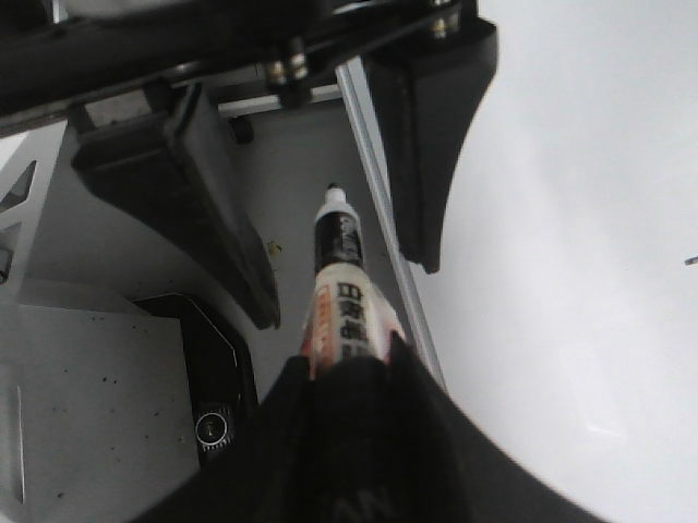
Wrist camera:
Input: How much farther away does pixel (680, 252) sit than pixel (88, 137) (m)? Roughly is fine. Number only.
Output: 0.17
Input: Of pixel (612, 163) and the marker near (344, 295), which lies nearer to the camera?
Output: marker near (344, 295)
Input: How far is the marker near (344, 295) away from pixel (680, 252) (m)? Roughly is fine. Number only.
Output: 0.24
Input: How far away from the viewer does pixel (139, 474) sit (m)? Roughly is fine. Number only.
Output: 0.68
